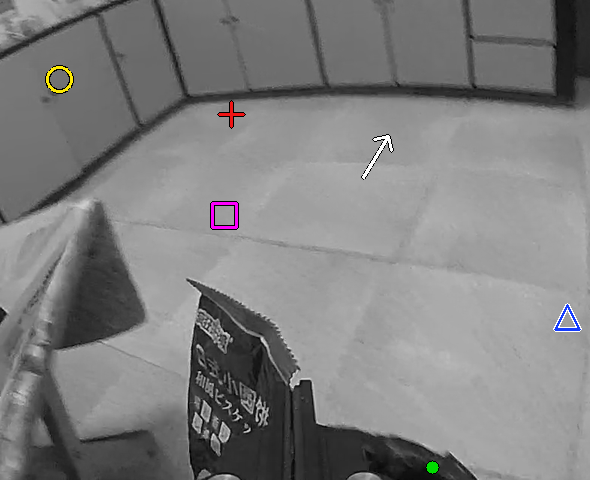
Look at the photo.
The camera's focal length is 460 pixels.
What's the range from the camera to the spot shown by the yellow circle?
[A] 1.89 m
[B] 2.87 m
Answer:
A
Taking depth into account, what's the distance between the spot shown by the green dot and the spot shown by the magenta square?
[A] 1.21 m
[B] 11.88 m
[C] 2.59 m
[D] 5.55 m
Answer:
A
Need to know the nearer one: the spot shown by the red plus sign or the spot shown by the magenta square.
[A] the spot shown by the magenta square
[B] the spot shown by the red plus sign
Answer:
A
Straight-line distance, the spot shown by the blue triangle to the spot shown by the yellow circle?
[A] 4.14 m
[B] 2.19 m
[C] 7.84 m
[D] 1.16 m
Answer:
B
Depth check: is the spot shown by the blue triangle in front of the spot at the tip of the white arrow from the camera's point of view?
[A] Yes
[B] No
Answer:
A
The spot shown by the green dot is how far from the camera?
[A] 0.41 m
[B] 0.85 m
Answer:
A
